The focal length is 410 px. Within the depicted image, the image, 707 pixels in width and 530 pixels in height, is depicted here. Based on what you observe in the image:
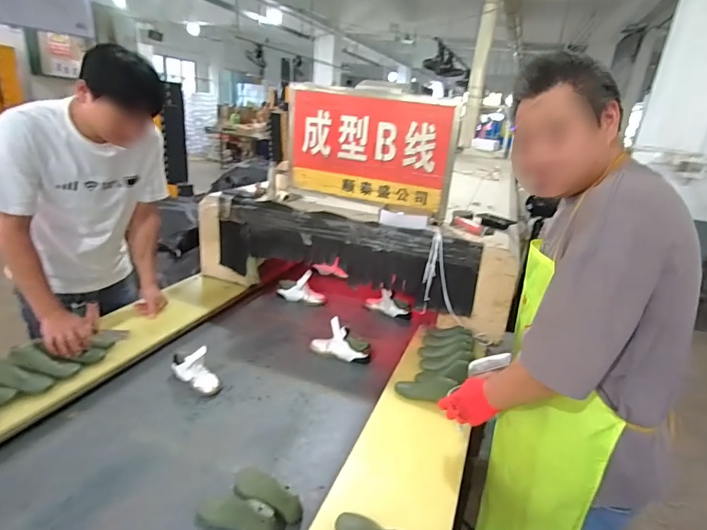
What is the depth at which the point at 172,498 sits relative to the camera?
3.003 ft

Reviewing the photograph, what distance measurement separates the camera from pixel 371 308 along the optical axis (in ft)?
5.842

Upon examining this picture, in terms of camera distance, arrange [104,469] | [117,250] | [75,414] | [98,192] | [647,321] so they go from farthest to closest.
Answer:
[117,250] → [98,192] → [75,414] → [104,469] → [647,321]

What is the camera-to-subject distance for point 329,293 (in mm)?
1892

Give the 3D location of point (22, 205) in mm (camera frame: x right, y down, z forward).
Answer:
(-910, -166, 1195)

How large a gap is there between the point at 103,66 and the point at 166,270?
1200 millimetres

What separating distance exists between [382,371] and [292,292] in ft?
1.856

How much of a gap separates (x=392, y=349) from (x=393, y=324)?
0.161 meters

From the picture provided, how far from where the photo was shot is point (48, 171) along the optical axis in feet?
3.890

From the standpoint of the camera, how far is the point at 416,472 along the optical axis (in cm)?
92.2

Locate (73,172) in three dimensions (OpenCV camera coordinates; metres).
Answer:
(-0.789, -0.261, 1.215)

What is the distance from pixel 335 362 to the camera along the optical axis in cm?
149.5

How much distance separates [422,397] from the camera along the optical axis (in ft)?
3.685

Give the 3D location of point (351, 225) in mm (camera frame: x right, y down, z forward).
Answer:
(-5, -153, 1592)

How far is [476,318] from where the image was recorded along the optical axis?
1498 mm

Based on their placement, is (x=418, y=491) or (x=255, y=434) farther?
(x=255, y=434)

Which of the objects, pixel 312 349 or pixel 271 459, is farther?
pixel 312 349

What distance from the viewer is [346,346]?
1410mm

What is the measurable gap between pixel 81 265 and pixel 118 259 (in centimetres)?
15.7

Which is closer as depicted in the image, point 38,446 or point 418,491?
point 418,491

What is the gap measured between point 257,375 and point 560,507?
2.991 feet

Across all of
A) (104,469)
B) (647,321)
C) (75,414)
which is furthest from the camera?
(75,414)

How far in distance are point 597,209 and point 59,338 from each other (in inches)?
54.41
